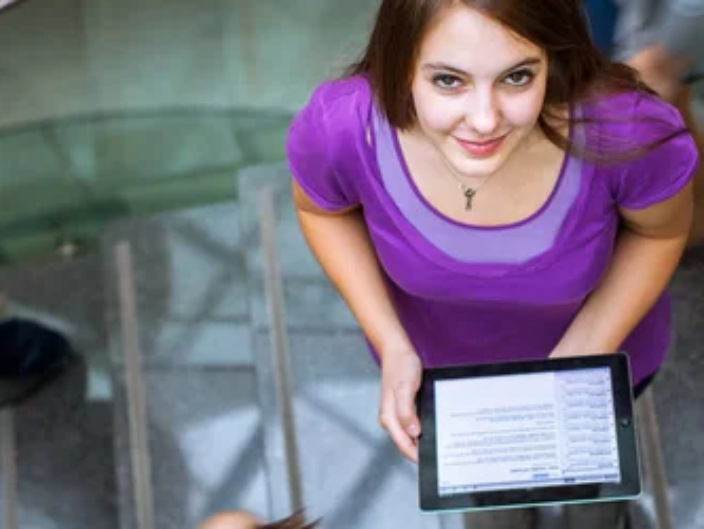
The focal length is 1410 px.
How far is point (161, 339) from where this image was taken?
3056 mm

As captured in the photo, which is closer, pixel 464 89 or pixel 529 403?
pixel 464 89

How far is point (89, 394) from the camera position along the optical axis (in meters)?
3.18

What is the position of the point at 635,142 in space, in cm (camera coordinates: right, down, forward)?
(33, -14, 167)

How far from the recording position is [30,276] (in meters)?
3.33

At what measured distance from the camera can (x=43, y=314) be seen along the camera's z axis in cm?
330

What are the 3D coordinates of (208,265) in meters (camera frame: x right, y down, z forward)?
(-0.32, 0.00, 3.15)

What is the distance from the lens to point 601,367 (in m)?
1.89

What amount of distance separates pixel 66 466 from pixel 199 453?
0.37m

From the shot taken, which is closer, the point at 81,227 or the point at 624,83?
the point at 624,83

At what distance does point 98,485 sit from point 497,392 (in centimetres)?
144

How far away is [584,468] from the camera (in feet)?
6.19

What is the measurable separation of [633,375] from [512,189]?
0.50 metres

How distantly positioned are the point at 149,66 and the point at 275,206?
2.45 ft

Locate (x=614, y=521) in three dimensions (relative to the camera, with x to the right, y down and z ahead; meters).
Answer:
(0.46, 0.45, 2.48)

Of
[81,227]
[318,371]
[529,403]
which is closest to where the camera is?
[529,403]

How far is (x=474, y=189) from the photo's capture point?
1778 millimetres

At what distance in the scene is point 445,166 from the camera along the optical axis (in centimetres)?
177

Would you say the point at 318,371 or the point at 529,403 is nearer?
the point at 529,403

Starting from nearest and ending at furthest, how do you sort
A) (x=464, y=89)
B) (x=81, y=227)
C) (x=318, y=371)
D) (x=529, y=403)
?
(x=464, y=89)
(x=529, y=403)
(x=318, y=371)
(x=81, y=227)

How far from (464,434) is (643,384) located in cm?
40

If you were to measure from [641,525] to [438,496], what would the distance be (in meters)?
0.67

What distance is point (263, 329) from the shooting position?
2899mm
